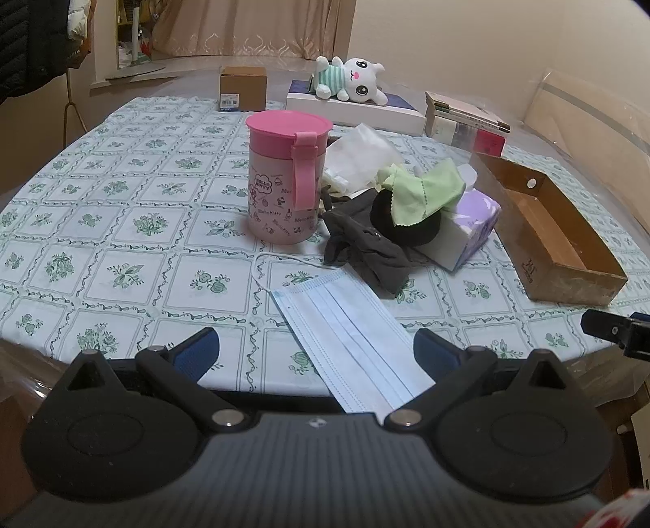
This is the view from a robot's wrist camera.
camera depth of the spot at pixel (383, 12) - 113 cm.
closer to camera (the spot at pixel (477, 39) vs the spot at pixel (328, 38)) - The spot at pixel (477, 39).
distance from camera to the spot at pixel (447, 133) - 72 cm.
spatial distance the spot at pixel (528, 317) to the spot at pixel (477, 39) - 168 cm.
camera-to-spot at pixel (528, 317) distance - 30 cm.
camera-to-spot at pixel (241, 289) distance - 29 cm.
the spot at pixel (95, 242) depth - 30 cm.
